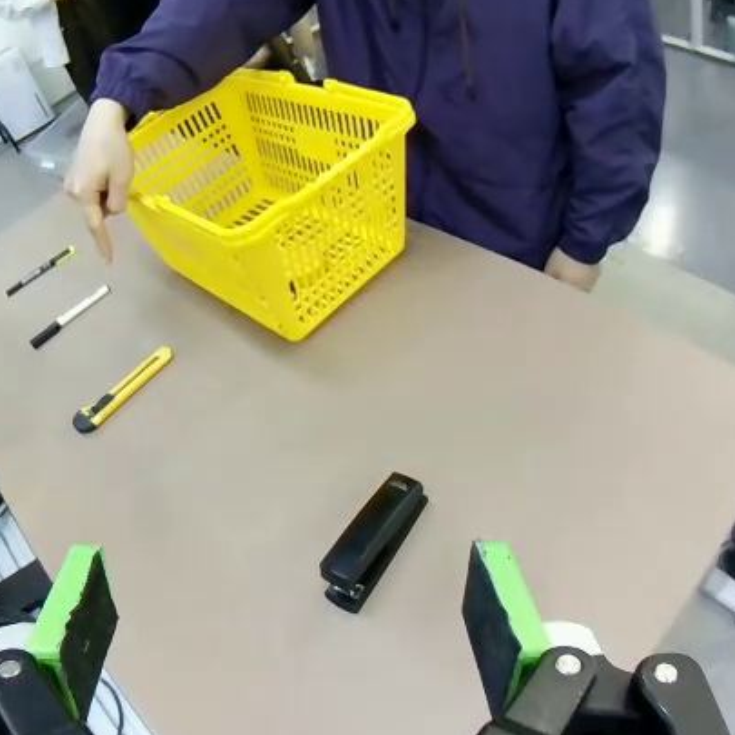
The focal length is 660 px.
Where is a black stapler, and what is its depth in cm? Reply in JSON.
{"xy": [358, 559], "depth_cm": 49.2}
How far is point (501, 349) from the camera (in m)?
0.64
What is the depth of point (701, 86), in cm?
235.9
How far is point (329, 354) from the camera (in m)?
0.70
